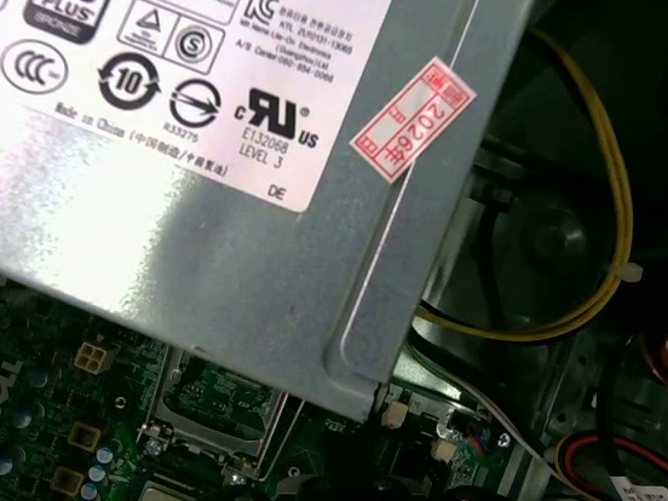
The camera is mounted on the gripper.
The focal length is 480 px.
The photo places the surface at column 587, row 384 at a depth of 20.6 centimeters.
distance from the surface at column 455, row 453 to the surface at column 491, row 312 is roughly 6.1 centimeters
As the crow flies, the power supply near column 232, row 148 to the surface at column 640, row 373 is 21.9 centimeters.
Along the camera's viewing axis, the surface at column 640, row 373 is 20.7 centimeters out.
The estimated depth of the power supply near column 232, row 148 from the camera is 5.5 centimeters.
Seen from the camera, the surface at column 39, row 301 lies at a depth of 18.8 centimeters.
Straight-line distance, the surface at column 39, row 301 to the surface at column 587, row 384: 23.2 centimeters.
Of the surface at column 324, row 171 and the surface at column 455, row 453, the one with the larger depth is the surface at column 455, row 453.
